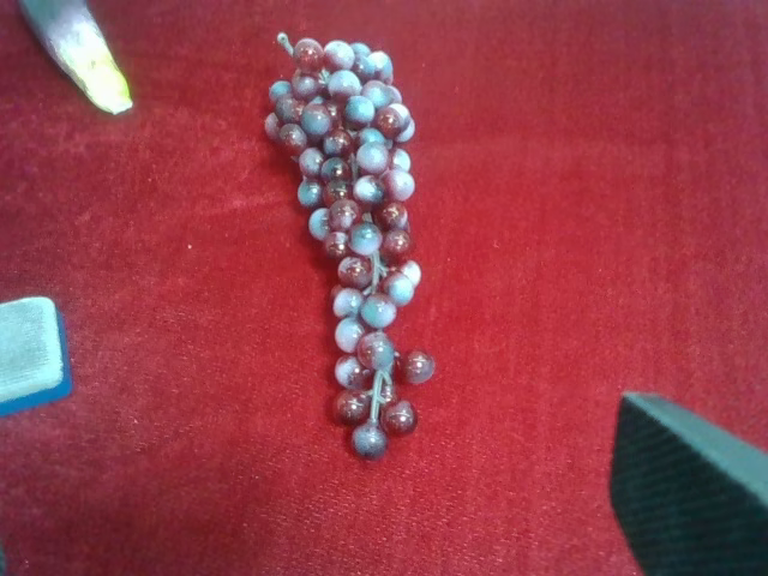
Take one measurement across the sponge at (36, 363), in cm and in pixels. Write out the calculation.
Actual size ≈ 5.5 cm
Edges: (36, 296), (36, 406)
Size in the image = 406 - 296 = 110 px
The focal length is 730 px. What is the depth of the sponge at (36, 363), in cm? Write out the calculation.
Distance = focal length · actual size / size in the image = 730 · 5.5 / 110 = 36.5 cm
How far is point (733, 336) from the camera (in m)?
0.38
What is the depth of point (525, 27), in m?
0.50
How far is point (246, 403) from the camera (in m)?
0.37
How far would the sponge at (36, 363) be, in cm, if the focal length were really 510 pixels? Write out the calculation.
Distance = focal length · actual size / size in the image = 510 · 5.5 / 110 = 25.5 cm
